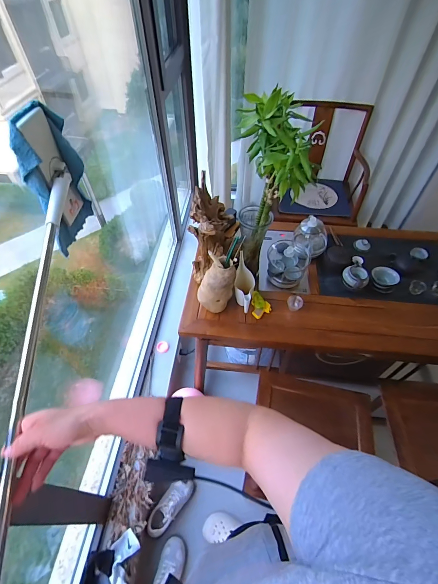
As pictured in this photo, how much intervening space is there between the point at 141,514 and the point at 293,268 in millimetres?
1108

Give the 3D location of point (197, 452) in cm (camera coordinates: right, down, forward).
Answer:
(-2.9, 21.7, 39.2)

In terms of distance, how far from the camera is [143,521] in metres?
1.108

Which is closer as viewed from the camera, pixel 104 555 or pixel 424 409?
pixel 104 555

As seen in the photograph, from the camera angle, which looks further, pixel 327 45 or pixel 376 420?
pixel 327 45

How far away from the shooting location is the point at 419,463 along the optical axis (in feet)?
3.209

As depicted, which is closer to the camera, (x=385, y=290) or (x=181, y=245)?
(x=385, y=290)

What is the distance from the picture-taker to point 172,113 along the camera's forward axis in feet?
6.452

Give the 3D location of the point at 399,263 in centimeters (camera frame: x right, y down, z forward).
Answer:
(70.7, -11.1, 113.7)

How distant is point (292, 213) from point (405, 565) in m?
1.822

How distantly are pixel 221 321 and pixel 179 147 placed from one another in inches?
63.64

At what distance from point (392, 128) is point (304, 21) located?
75.2cm

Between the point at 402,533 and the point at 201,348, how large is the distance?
3.243 feet

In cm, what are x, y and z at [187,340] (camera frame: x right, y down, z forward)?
(-17.5, 26.8, 159.3)

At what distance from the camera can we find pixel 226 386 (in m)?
1.572

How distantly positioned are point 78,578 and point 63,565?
97 millimetres

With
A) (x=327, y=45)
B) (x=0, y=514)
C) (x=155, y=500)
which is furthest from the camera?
(x=327, y=45)

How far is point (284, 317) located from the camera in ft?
3.465

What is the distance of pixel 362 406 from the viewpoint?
111.2 cm

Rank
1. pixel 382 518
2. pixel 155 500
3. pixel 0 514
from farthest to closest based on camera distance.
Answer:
pixel 155 500
pixel 0 514
pixel 382 518

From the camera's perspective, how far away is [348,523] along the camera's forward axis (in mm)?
203

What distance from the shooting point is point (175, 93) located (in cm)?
183.1

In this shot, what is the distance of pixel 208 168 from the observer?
1.458 metres
